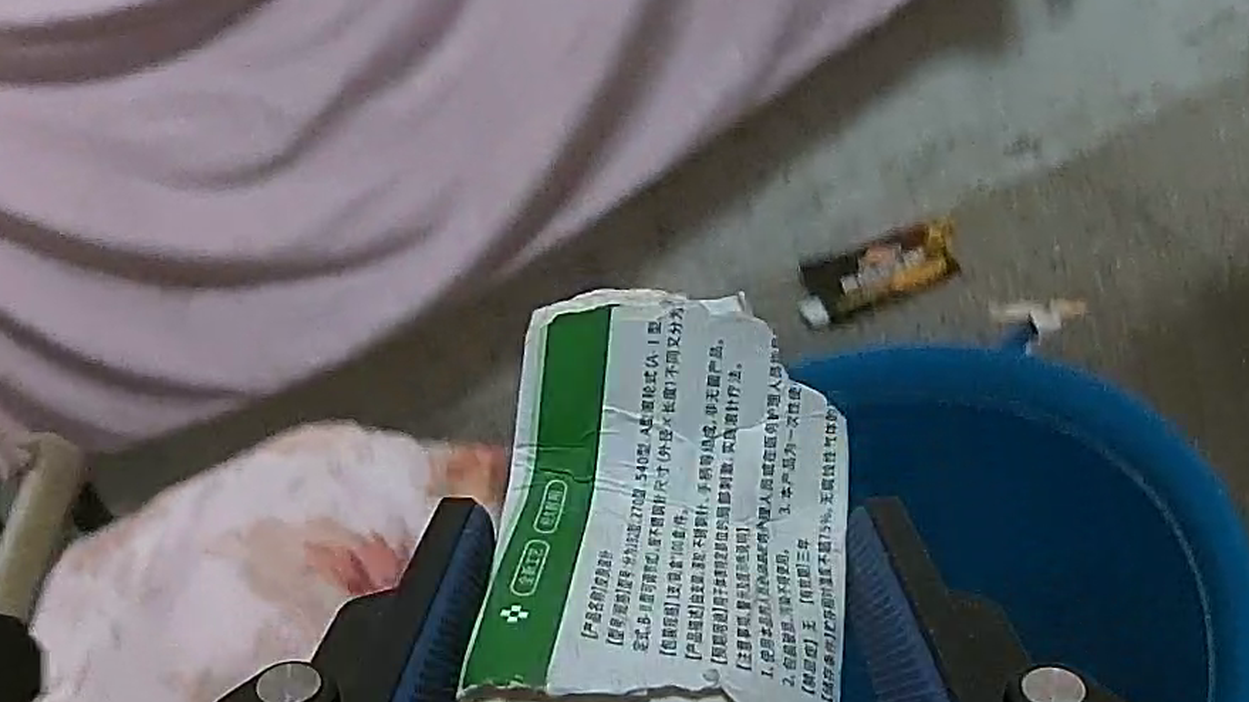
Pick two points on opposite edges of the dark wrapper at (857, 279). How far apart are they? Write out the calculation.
Physical size ≈ 21.7 cm
Opposite edges: (803, 298), (952, 249)
Size in the image = √((952 − 803)² + (298 − 249)²) = 157 px
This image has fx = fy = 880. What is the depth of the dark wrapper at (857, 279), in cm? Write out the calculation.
Distance from the camera = focal length × physical size / size in the image = 880 × 21.7 / 157 = 121.6 cm
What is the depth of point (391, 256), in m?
1.053
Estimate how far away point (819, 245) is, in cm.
123.5
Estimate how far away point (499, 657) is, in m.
0.098
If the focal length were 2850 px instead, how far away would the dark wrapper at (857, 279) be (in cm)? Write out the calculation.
Distance from the camera = focal length × physical size / size in the image = 2850 × 21.7 / 157 = 393.9 cm
